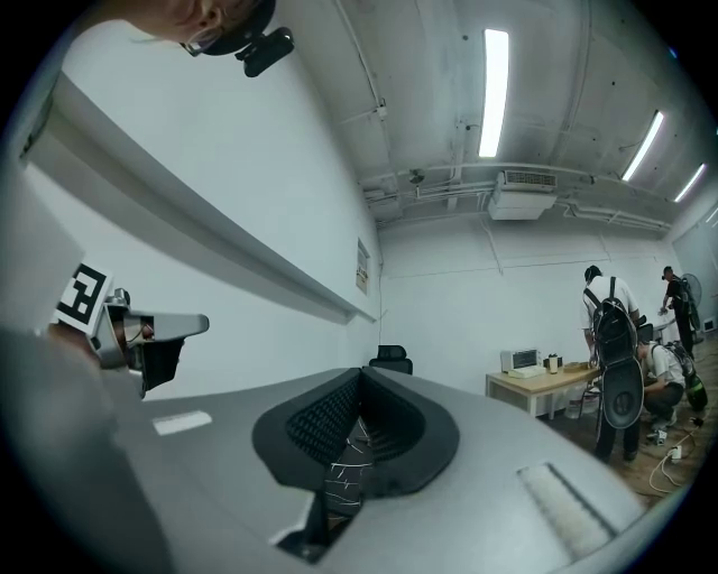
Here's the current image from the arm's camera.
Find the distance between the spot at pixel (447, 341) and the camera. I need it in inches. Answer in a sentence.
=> The distance between the lens and the spot at pixel (447, 341) is 74.5 inches.
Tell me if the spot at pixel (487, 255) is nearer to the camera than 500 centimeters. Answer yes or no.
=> yes
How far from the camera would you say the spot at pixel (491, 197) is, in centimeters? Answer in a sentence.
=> The spot at pixel (491, 197) has a depth from the camera of 187.6 centimeters.
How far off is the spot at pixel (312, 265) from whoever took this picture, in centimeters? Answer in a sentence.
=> The spot at pixel (312, 265) is at a depth of 89.8 centimeters.
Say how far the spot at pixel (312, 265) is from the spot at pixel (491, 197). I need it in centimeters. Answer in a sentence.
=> The spot at pixel (312, 265) and the spot at pixel (491, 197) sit about 257.0 centimeters from each other.
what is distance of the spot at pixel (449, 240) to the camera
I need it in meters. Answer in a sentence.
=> In this image, the depth of the spot at pixel (449, 240) is roughly 2.304 meters.
